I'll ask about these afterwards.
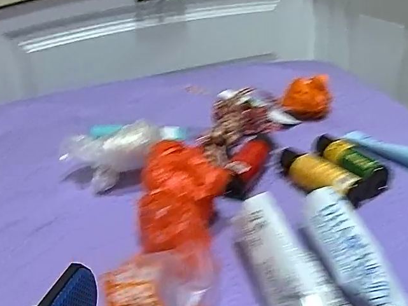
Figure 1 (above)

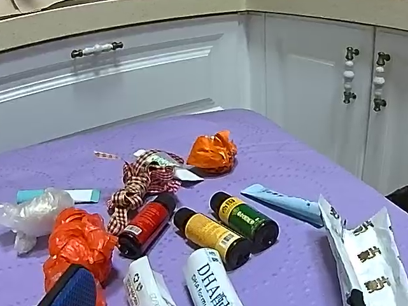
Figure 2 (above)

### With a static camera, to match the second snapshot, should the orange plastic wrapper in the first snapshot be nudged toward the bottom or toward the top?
Toward the bottom.

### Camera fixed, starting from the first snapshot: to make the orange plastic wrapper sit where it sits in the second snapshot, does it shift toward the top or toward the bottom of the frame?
Toward the bottom.

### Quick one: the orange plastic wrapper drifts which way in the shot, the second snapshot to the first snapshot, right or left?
Right.

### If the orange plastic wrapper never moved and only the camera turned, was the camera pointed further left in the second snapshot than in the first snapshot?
No.

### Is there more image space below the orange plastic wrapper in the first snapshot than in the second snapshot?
Yes.

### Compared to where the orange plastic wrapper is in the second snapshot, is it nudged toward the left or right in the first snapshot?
Right.

